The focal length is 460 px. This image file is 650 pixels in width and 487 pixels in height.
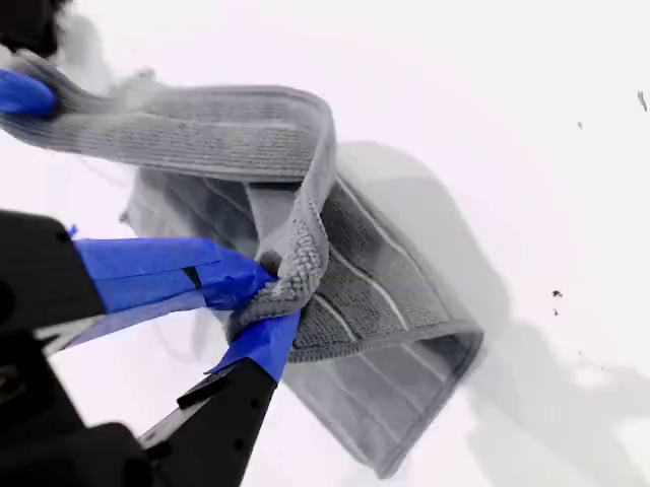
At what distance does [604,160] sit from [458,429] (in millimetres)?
141

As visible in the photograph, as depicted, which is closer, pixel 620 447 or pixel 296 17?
pixel 620 447

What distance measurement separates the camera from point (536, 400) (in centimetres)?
20.7

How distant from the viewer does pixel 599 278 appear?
0.193 meters

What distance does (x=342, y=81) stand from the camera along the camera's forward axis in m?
0.253

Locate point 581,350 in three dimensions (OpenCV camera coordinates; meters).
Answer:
(0.108, 0.046, 0.198)

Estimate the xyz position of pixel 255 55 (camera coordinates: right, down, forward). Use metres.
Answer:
(-0.045, -0.116, 0.284)

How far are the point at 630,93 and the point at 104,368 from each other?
0.444 metres

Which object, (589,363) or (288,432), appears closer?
(589,363)

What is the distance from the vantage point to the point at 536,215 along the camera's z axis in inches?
8.05

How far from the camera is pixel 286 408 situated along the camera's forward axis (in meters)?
0.295

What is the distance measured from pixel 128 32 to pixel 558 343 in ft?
1.146

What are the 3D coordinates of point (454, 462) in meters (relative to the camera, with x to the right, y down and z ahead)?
(0.062, 0.108, 0.228)

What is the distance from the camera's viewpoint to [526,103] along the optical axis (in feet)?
0.671

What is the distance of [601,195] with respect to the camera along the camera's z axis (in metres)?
0.191

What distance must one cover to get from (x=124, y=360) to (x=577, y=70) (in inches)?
15.67

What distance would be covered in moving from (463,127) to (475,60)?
0.031 m

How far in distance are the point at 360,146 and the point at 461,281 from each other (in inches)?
3.49

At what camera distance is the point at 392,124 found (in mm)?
237

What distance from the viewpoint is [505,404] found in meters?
0.214
